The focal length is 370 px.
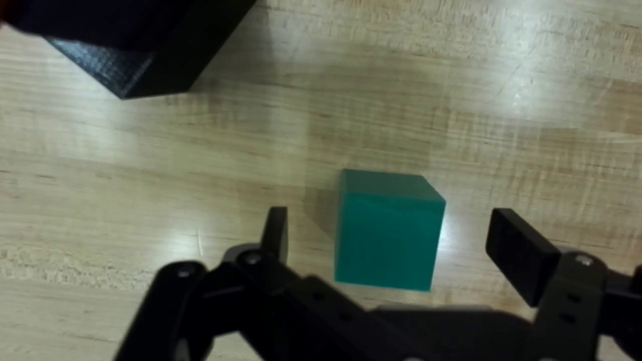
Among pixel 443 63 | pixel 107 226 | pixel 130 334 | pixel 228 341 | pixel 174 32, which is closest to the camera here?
pixel 130 334

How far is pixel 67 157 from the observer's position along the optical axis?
0.663 feet

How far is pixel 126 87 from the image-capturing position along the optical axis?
0.409 feet

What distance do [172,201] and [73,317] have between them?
10.1 centimetres

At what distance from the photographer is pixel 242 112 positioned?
7.74 inches

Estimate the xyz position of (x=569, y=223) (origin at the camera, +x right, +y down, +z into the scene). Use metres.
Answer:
(0.144, 0.025, 0.214)

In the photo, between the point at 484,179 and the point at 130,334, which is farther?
the point at 484,179

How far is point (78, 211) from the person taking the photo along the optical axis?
21.0 centimetres

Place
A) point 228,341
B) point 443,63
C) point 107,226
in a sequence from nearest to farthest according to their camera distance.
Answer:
point 443,63
point 107,226
point 228,341

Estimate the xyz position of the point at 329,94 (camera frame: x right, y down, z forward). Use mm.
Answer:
(4, -46, 195)

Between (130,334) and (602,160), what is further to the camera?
(602,160)

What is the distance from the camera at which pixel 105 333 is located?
0.756 ft

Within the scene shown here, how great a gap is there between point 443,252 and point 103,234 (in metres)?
0.199

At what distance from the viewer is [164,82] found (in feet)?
0.495

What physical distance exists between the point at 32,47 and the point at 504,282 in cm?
29.1

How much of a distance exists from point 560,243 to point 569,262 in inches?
4.90

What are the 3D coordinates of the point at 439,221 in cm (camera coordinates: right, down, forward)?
(5.1, 1.8, 16.1)

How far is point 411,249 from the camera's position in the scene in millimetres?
164

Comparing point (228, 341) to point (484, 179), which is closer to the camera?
point (484, 179)

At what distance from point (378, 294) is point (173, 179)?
138 mm

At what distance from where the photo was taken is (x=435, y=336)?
0.085 m

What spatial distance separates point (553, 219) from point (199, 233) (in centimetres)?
20.5

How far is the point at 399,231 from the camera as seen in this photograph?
16.2 cm
